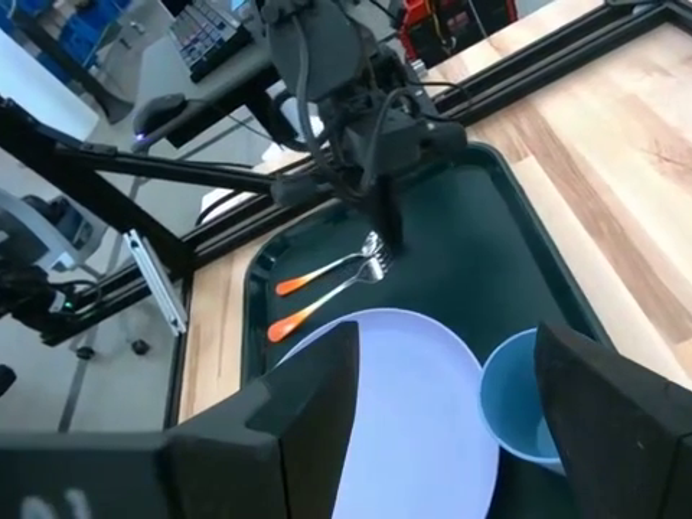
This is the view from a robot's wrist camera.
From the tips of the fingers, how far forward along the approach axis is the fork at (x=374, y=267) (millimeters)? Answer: 417 millimeters
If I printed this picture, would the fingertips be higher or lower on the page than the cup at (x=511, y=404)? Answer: higher
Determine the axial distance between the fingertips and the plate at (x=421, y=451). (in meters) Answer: 0.215 meters
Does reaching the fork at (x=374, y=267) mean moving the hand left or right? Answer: left
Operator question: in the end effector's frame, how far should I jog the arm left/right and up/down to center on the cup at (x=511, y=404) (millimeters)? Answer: right 64 millimeters, down 152 millimeters
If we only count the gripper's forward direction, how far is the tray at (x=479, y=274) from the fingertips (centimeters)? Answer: 34.9 centimeters
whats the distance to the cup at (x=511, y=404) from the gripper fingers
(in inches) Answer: 9.5 inches
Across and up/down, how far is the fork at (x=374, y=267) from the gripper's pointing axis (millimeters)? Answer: left 47 millimeters, down 143 millimeters
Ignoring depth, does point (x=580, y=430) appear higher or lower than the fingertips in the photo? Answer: lower
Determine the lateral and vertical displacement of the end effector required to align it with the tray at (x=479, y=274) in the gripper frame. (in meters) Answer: right 0.066 meters, down 0.125 meters
